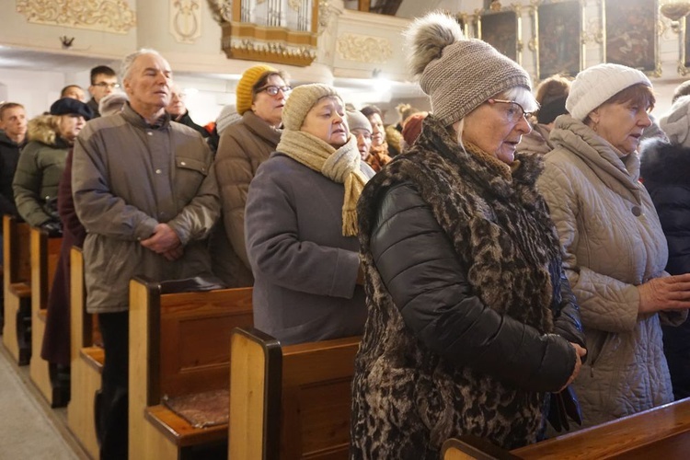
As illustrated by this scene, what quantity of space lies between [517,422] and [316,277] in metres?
0.78

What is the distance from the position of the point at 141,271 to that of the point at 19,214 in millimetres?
2228

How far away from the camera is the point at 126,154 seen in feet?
8.98

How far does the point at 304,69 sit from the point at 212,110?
142 cm

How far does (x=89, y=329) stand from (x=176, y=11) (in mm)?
6598

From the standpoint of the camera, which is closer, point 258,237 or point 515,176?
point 515,176

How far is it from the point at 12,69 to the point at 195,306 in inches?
300

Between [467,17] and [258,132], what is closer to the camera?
[258,132]

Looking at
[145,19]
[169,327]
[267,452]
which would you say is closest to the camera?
[267,452]

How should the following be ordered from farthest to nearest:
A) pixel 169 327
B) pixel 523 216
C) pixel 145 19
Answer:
1. pixel 145 19
2. pixel 169 327
3. pixel 523 216

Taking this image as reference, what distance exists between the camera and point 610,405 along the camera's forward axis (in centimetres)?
177

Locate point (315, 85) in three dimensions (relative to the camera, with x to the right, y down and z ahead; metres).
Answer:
(-0.09, -0.46, 2.28)

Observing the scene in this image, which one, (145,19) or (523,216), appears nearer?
(523,216)

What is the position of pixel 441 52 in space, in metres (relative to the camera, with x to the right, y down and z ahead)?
(0.20, -0.37, 1.52)

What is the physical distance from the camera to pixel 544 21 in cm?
1017

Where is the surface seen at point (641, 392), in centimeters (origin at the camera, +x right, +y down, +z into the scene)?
(73, 40, 180)

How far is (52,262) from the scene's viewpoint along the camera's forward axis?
13.3 ft

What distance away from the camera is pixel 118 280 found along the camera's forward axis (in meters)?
2.73

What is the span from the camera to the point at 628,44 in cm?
934

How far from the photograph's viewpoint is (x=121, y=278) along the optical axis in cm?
273

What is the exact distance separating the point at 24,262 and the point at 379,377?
4.00 metres

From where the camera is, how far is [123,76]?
2.82 m

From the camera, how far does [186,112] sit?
3.95 meters
